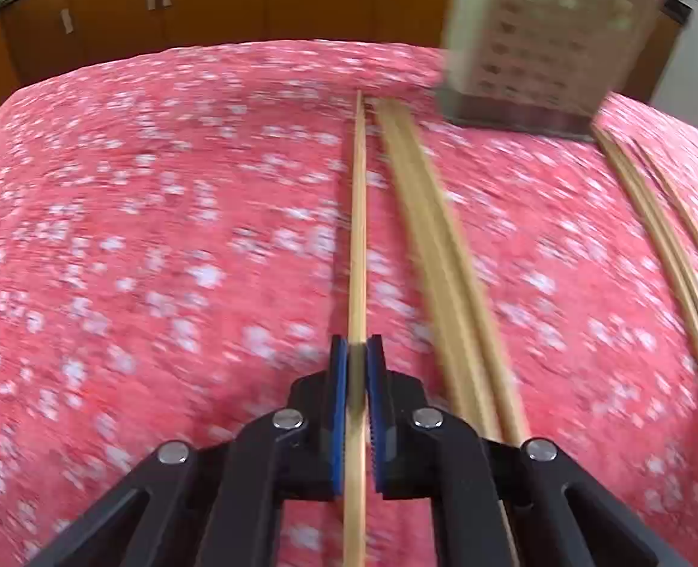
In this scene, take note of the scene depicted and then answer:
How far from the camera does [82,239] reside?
0.498ft

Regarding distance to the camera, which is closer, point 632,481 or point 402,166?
point 632,481

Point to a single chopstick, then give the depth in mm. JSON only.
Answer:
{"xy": [357, 226], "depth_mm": 160}

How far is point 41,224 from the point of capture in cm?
15.6

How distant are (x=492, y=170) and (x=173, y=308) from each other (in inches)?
7.22

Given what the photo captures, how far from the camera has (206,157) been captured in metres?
0.19

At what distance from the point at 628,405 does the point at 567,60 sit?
0.21 meters

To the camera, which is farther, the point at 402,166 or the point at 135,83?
the point at 135,83

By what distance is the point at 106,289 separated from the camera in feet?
0.46

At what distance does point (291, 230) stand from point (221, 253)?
3.3cm

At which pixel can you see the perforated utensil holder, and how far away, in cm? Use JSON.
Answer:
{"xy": [543, 46], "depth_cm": 17.0}

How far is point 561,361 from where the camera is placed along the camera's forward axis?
5.30 inches

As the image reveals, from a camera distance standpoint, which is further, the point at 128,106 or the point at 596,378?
the point at 128,106

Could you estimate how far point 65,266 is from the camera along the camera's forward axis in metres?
0.14

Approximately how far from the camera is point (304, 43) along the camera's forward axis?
0.28m

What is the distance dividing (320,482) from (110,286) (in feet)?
0.43

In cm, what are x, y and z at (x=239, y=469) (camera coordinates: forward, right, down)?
(6.4, -2.1, 3.7)

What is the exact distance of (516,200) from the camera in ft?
0.61

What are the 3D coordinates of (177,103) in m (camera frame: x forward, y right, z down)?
(0.223, -0.125, -0.128)
